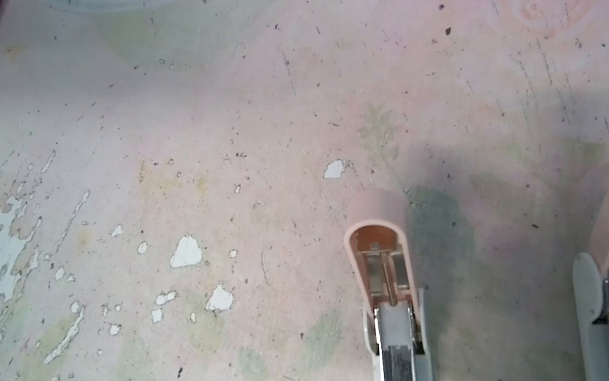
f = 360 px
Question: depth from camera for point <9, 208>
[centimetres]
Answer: 28.8 cm.

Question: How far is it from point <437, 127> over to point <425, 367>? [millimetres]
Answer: 114 mm.

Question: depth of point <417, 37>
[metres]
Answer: 0.207 m.

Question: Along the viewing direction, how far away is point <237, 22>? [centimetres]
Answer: 25.6 cm.

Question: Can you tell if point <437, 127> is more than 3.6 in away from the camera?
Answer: Yes.

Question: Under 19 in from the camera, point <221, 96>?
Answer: Yes.

